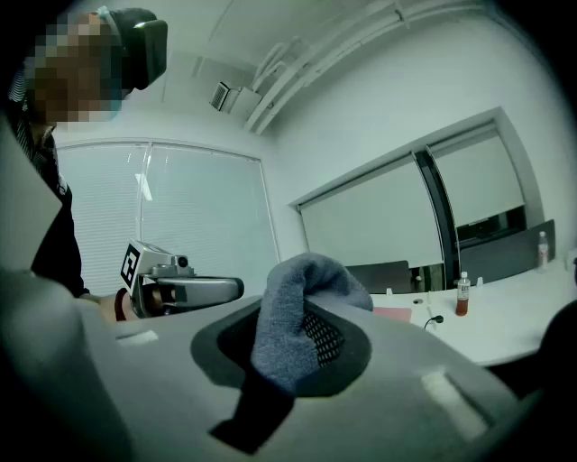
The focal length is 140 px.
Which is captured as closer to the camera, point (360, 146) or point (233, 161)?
point (360, 146)

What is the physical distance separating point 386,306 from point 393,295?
15.1cm

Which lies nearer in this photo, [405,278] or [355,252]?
[405,278]

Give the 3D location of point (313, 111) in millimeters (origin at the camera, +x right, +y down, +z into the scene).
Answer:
(279, -1267, 1194)

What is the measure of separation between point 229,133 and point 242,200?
84.3 cm

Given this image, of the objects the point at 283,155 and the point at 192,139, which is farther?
the point at 283,155

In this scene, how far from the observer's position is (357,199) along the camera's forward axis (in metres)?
1.11

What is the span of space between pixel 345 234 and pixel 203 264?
1233 mm

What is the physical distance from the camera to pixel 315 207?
1.46m

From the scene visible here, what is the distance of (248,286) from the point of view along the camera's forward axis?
3.573ft

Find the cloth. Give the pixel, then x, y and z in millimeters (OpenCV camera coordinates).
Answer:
[280,328], at (-4, 63, 75)

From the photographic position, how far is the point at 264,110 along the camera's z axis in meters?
1.33

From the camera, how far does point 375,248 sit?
3.340 ft

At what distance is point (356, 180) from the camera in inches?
43.25

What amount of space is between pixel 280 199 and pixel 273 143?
856 mm

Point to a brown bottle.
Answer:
[462,294]

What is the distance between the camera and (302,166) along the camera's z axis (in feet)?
4.48

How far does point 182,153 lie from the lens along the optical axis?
0.95 meters

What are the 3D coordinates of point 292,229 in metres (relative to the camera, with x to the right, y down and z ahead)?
(0.057, 0.011, 1.511)
